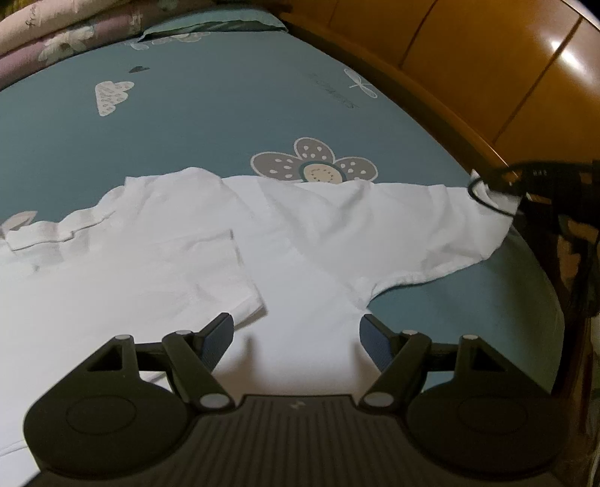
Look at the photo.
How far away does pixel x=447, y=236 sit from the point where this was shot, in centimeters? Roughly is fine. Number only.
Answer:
32
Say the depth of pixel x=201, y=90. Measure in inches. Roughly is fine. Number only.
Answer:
15
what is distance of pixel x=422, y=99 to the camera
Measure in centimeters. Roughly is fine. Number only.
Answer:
45
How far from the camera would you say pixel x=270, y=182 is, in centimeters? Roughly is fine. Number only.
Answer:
29
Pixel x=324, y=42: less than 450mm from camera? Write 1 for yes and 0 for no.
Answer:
0
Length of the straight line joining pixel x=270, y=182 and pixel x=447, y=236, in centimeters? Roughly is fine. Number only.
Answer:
23
